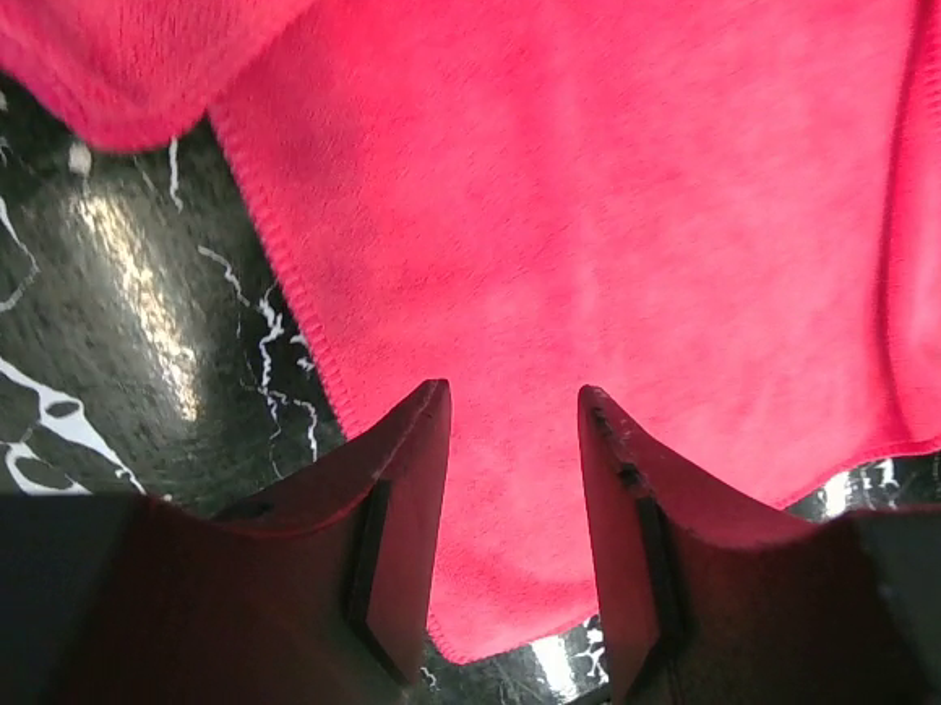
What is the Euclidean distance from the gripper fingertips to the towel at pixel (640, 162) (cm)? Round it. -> About 9 cm.
